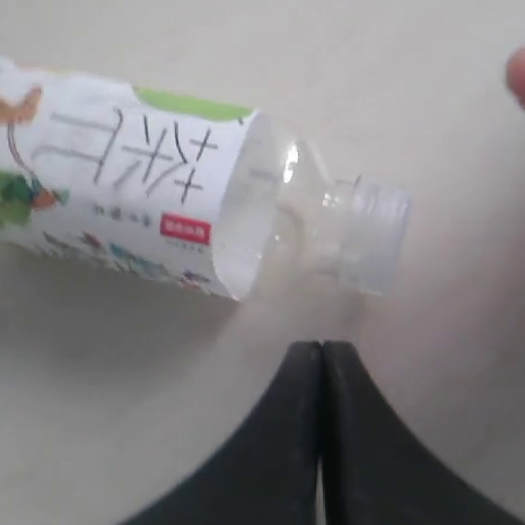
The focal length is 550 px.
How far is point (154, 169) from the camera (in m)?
0.178
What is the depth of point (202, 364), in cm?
22.6
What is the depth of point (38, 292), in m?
0.245
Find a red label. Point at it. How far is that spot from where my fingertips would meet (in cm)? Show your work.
Where the fingertips would meet: pixel (328, 384), depth ≈ 12.0 cm
Red label: pixel (178, 227), depth ≈ 17.8 cm
Ahead = object depth - fingertip depth = 17.8 - 12.0 = 5.8 cm
Right of the fingertips ≈ -4.7 cm
Down from the fingertips ≈ -3.5 cm
Straight-line distance = √(ahead² + right² + down²) = √(5.8² + (-4.7)² + (-3.5)²) = 8.2 cm
